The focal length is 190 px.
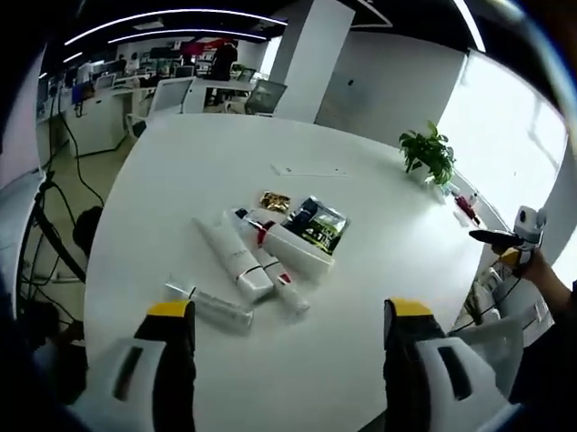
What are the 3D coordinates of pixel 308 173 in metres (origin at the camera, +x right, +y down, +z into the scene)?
(0.059, -0.129, 0.567)

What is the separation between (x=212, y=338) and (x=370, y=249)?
0.352m

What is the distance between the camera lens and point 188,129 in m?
0.612

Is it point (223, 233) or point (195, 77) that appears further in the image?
point (195, 77)

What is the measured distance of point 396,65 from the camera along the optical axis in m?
1.905

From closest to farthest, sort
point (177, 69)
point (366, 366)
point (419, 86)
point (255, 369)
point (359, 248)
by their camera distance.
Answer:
point (255, 369), point (366, 366), point (359, 248), point (419, 86), point (177, 69)

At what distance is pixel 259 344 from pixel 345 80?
386.4 cm

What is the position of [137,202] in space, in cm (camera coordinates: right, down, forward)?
(-31.3, -2.8, 30.8)

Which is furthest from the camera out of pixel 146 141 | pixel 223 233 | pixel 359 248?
pixel 146 141

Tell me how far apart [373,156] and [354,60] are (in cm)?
303.2

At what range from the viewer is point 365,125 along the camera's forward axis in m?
2.704

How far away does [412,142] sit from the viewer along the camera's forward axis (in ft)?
2.792

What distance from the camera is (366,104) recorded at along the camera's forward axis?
2582 millimetres

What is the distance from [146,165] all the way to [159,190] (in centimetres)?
13.2

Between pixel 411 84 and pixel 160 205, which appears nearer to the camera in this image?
pixel 160 205

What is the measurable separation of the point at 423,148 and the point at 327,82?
93.72 inches

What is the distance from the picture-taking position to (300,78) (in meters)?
2.265

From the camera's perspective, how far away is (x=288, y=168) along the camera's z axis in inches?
21.89

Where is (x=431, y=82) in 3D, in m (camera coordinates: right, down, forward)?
(1.924, -1.812, 1.549)

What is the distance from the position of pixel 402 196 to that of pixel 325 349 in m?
0.666

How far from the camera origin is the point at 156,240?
0.876 feet

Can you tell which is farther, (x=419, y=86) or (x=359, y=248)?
(x=419, y=86)

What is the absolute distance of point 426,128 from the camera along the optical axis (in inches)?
72.98
